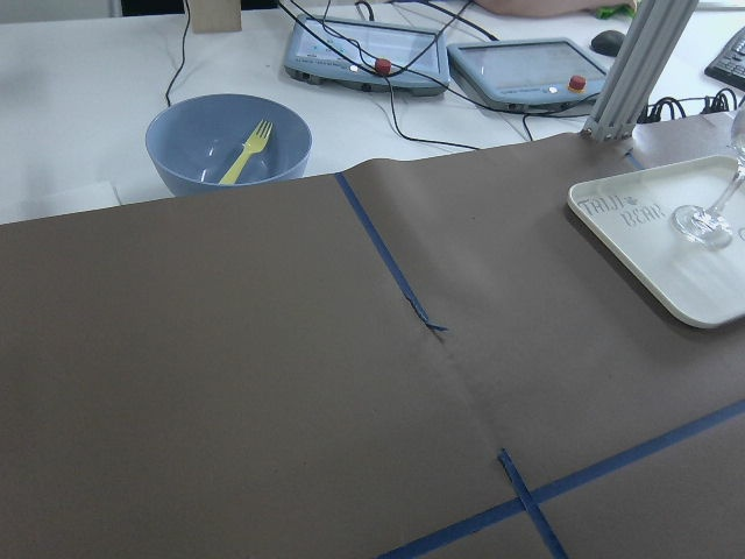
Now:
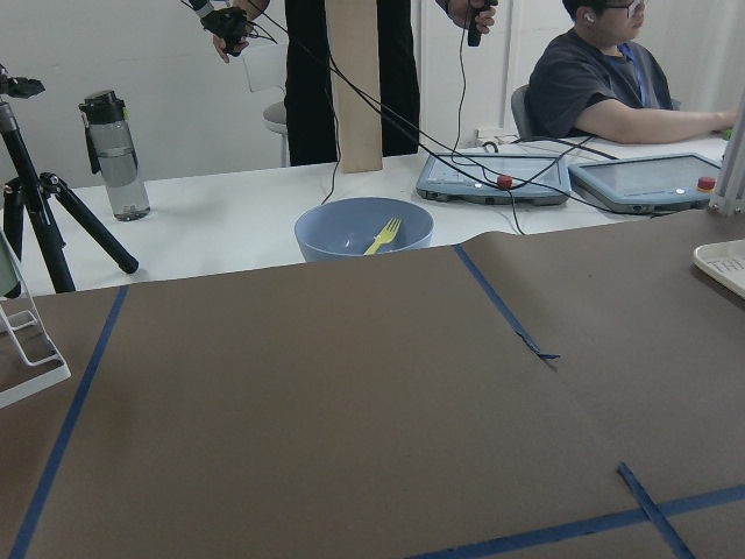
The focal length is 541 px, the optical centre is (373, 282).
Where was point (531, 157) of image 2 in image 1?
[409, 31]
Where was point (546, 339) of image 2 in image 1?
[434, 304]
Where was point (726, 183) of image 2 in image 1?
[603, 108]
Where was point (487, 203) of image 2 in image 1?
[363, 89]
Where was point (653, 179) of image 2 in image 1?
[529, 71]
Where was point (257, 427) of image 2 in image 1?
[137, 444]
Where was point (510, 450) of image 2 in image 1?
[403, 444]
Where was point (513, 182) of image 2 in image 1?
[392, 68]
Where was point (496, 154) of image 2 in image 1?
[372, 22]
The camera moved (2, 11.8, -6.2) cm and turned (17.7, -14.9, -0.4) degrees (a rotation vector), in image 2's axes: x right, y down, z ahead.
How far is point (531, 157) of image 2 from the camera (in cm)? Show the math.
Same point in image 1: (409, 31)
Lens distortion: small
With the camera's turn undone = (409, 31) rotated by (-17.7, 14.9, 0.4) degrees = (548, 208)
Shift in y = 208 − 157 = 51 px
Pixels from centre = 208 − 282 = -74 px
Depth = (focal length × move down − pixels from centre × move ahead) ÷ shift = (541 × 11.8 − (-74) × (-6.2)) ÷ 51 = (6383.8 − 458.8) ÷ 51 = 5925 ÷ 51 = 116.2 cm
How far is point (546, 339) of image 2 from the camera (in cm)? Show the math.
Same point in image 1: (434, 304)
Lens distortion: small
With the camera's turn undone = (434, 304) rotated by (-17.7, 14.9, 0.4) degrees = (594, 489)
Shift in y = 489 − 339 = 150 px
Pixels from centre = 489 − 282 = 207 px
Depth = (focal length × move down − pixels from centre × move ahead) ÷ shift = (541 × 11.8 − 207 × (-6.2)) ÷ 150 = (6383.8 − (-1283.4)) ÷ 150 = 7667.2 ÷ 150 = 51.1 cm
